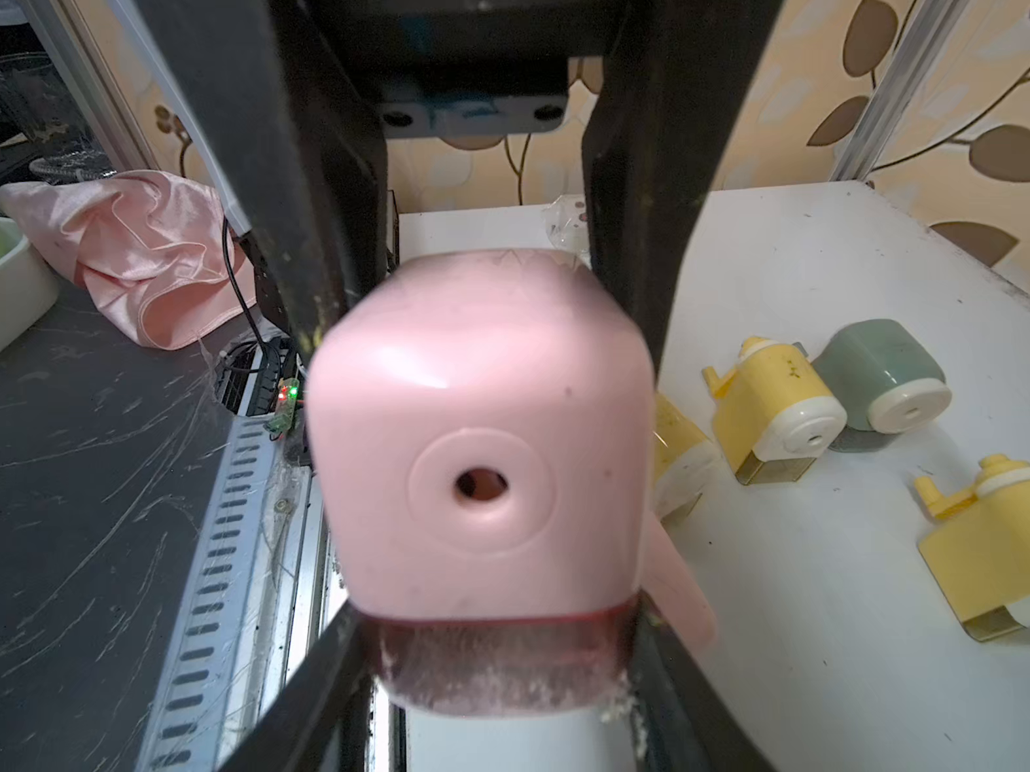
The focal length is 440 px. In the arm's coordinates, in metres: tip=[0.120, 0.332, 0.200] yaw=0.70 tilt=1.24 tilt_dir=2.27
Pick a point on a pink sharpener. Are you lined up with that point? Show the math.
Pink sharpener: pixel (478, 428)
Where the gripper would land if lowered vertically: (495, 748)
Offset right in the picture ≈ -0.004 m
Offset up in the picture ≈ 0.007 m
Picture right, in the arm's axes = (cos(yaw), sin(yaw)) = (cos(0.70), sin(0.70)) = (0.765, 0.644)
Picture up, in the arm's axes = (-sin(yaw), cos(yaw)) = (-0.644, 0.765)
Move = offset right * picture right + offset up * picture up = -0.004 * (0.765, 0.644) + 0.007 * (-0.644, 0.765) = (-0.008, 0.003) m
Goal = tip + move = (0.120, 0.332) + (-0.008, 0.003) = (0.112, 0.335) m
Distance to move = sqrt((-0.008)^2 + 0.003^2) = 0.009 m
Lined up (within 0.02 m)? 0.009 < 0.02, so yes
